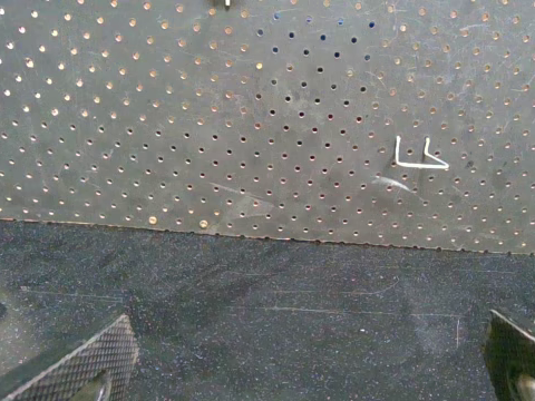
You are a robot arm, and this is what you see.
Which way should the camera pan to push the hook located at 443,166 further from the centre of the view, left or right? Left.
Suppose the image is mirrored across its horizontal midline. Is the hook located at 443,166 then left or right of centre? Right.
